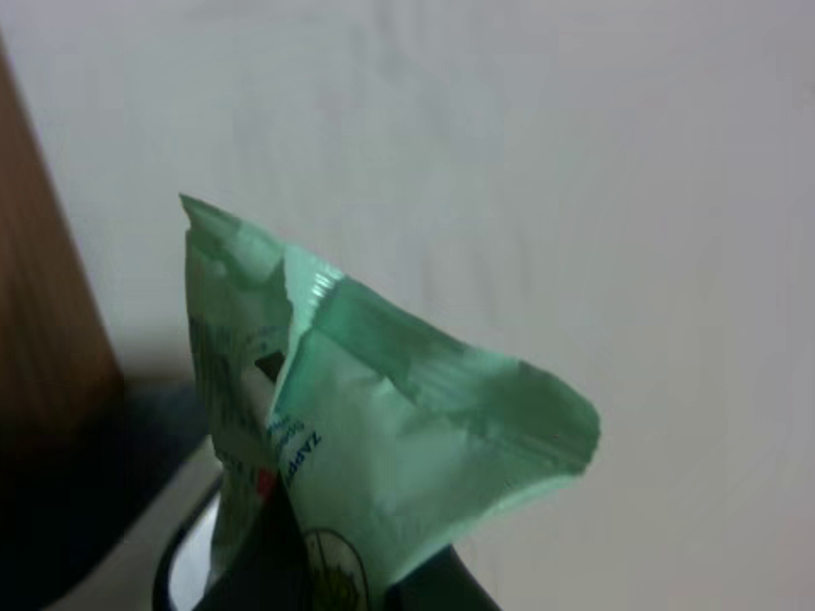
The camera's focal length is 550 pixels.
[request] For alignment with the pale green packet @ column 411, row 430, how should the TCP move across and up or down in its own frame (cm)? Format: JSON Positive means left and down.
[reply] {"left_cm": -1.1, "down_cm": -2.3}
